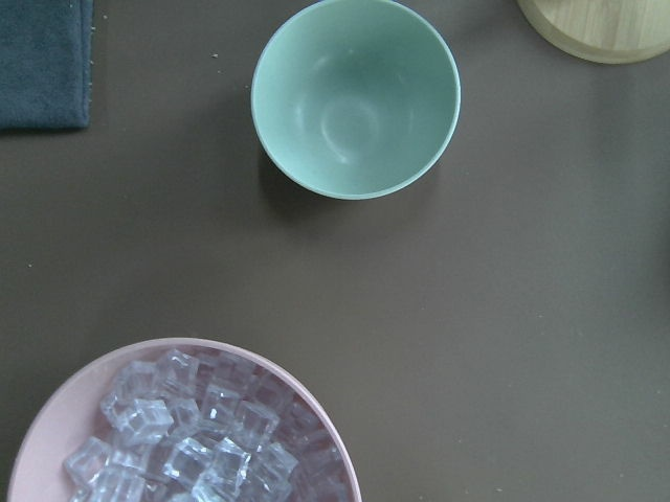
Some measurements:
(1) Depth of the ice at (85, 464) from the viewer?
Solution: 30.7cm
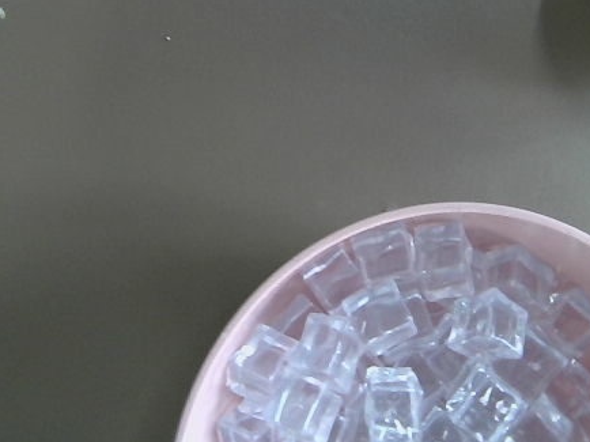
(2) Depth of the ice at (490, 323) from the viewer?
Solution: 26.3cm
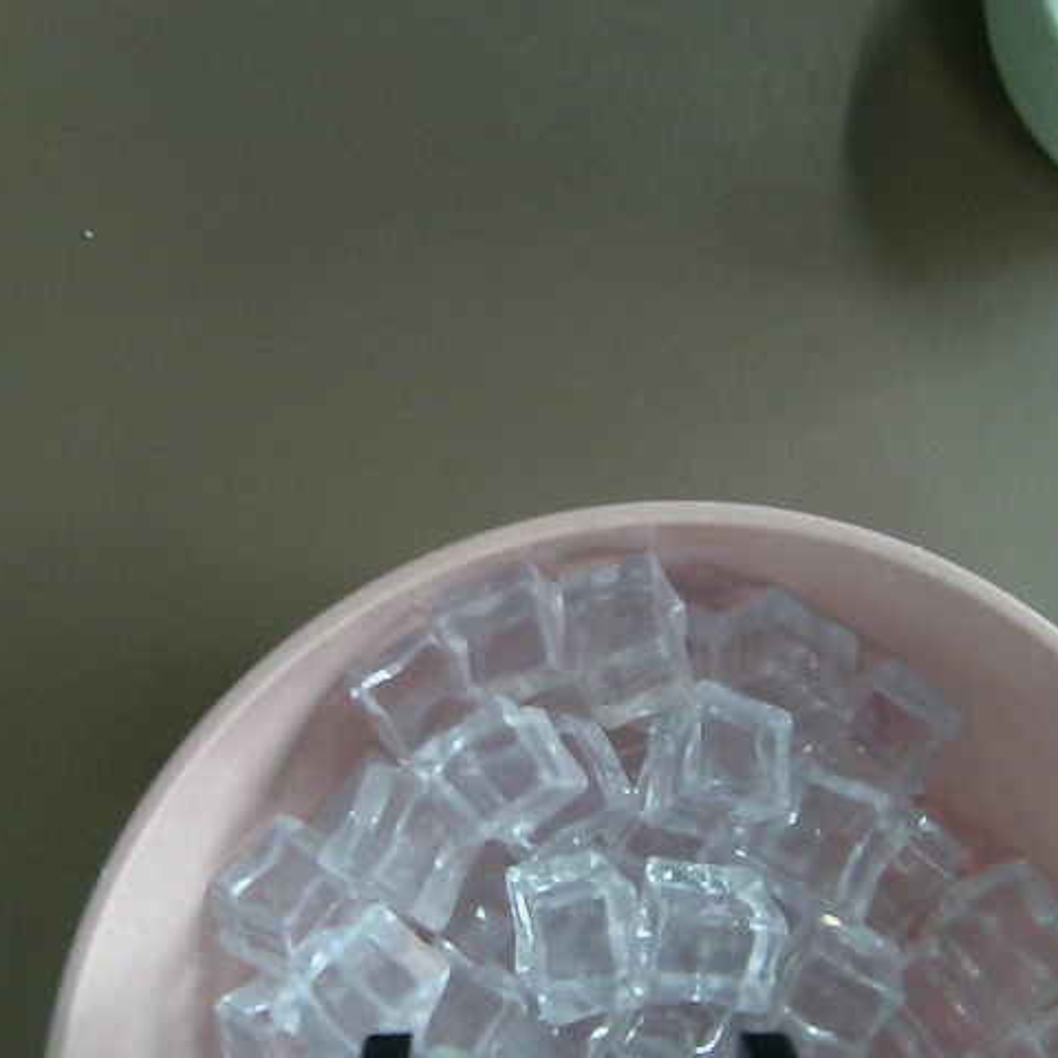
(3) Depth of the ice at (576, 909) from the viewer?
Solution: 20.3cm
